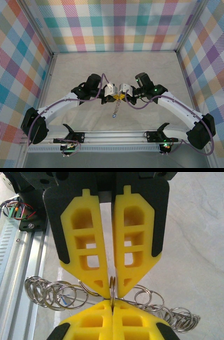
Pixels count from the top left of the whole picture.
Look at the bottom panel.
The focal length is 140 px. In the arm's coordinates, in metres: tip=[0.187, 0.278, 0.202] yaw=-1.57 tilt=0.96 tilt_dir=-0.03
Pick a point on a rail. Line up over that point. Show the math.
Rail: at (21, 259)
Where the gripper would land: (108, 323)
Offset right in the image ≈ -0.208 m
Offset up in the image ≈ 0.137 m
Image right, in the arm's axes = (cos(yaw), sin(yaw)) = (cos(-1.57), sin(-1.57)) = (0.001, -1.000)
Image up, in the arm's axes = (-sin(yaw), cos(yaw)) = (1.000, 0.001)
Move = offset right · image right + offset up · image up = -0.208 · (0.001, -1.000) + 0.137 · (1.000, 0.001) = (0.137, 0.208) m
Target = tip + move = (0.187, 0.278) + (0.137, 0.208) = (0.324, 0.486) m
Length of the move = √(0.137² + 0.208²) = 0.249 m
Lined up to begin with (within 0.02 m)? 0.249 ≥ 0.02, so no
